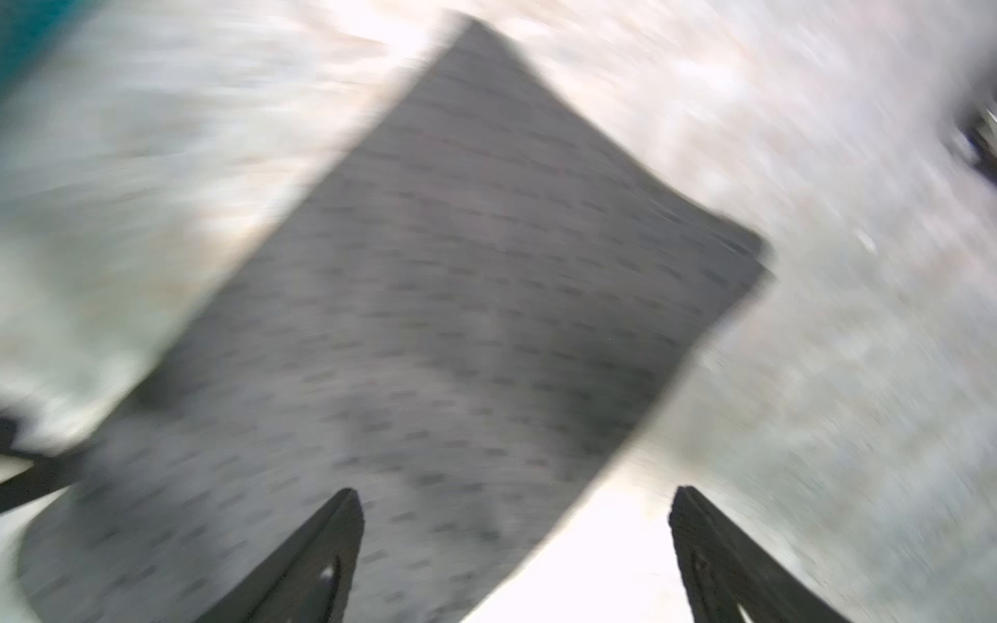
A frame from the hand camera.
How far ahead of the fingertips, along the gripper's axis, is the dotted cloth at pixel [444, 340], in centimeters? I'd say 12.5 cm.
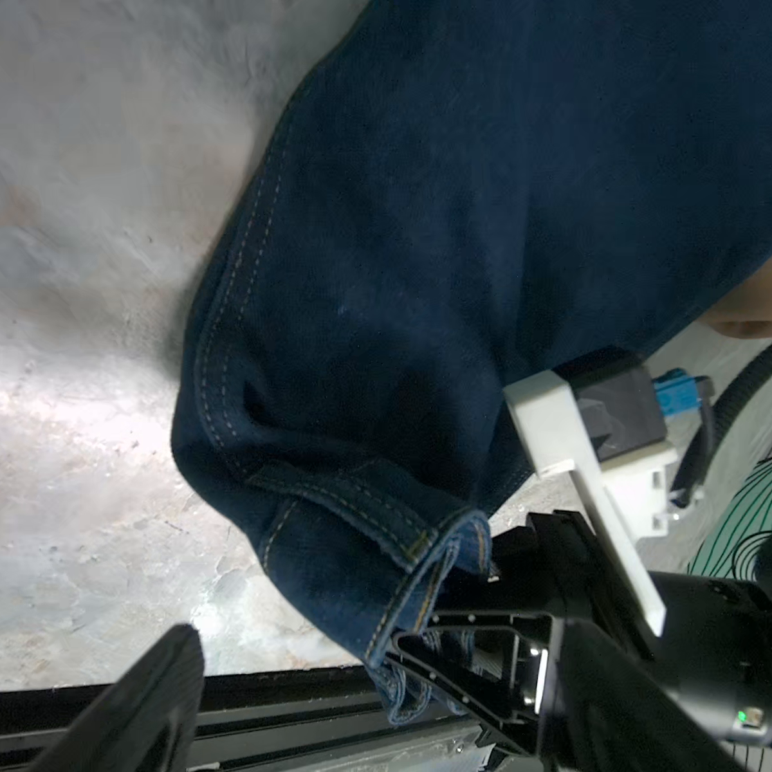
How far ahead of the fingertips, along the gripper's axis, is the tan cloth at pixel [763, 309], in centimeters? I'd say 23.6 cm.
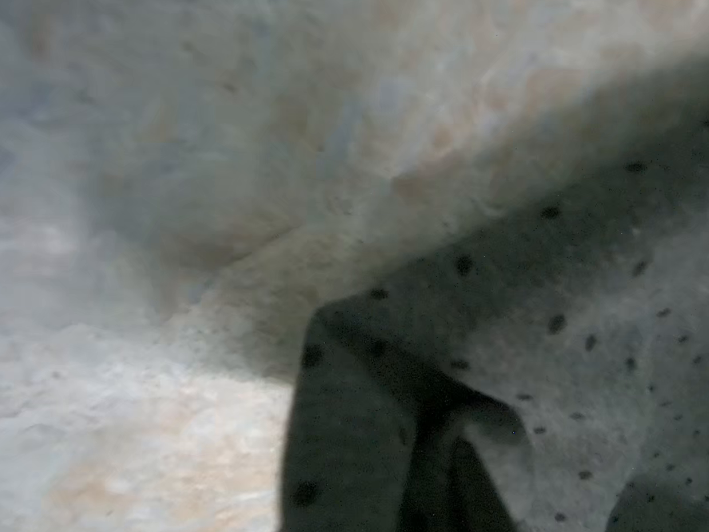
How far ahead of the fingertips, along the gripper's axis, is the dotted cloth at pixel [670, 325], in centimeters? I'd say 2.7 cm.
